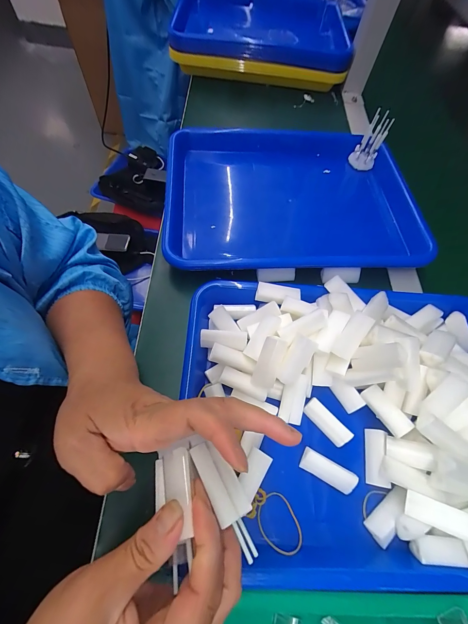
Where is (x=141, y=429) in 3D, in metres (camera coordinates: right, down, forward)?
(-0.052, 0.066, 0.158)

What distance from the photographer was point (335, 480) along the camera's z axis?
0.796 ft

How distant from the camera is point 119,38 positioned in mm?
707

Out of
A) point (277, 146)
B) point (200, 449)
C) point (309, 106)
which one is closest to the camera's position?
point (200, 449)

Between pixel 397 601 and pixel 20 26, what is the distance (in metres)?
2.854

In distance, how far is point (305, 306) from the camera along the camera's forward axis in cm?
28.2

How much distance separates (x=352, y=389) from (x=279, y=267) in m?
0.149

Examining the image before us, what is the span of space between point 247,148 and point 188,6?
0.468m

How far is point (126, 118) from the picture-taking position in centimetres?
92.3

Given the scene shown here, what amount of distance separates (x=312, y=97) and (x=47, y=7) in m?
1.415

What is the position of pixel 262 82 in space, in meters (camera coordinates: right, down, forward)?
(0.056, -0.442, 0.527)

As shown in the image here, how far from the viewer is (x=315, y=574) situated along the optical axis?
0.201 meters

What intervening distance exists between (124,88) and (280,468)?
1.078 meters

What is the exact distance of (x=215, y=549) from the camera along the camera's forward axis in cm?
14.3

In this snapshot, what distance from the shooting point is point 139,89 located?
0.807m

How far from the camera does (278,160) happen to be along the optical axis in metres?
0.420

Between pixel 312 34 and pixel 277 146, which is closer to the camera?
pixel 277 146

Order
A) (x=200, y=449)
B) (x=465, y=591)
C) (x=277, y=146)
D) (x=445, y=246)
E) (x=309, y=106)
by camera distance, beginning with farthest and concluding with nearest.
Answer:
1. (x=445, y=246)
2. (x=309, y=106)
3. (x=277, y=146)
4. (x=465, y=591)
5. (x=200, y=449)

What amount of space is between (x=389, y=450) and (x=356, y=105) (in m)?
0.608

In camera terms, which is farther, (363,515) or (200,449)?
(363,515)

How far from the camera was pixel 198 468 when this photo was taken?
6.75 inches

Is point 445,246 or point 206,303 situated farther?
point 445,246

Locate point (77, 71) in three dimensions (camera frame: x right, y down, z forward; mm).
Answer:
(-975, -1509, 1731)
